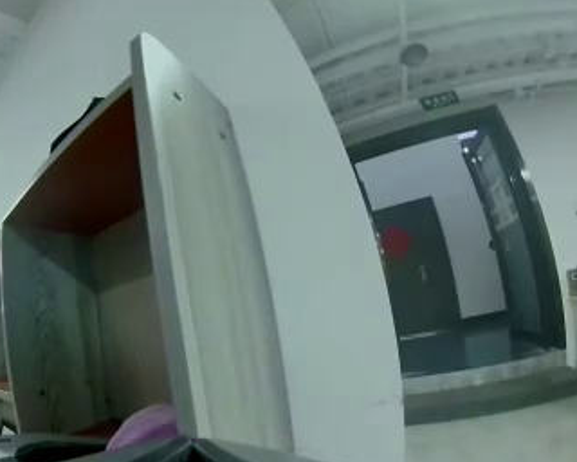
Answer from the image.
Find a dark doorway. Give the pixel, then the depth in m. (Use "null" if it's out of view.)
(442,253), 3.209 m

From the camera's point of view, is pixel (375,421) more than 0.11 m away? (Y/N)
Y.

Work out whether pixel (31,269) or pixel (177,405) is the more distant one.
pixel (31,269)

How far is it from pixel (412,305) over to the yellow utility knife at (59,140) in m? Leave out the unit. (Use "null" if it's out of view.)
null

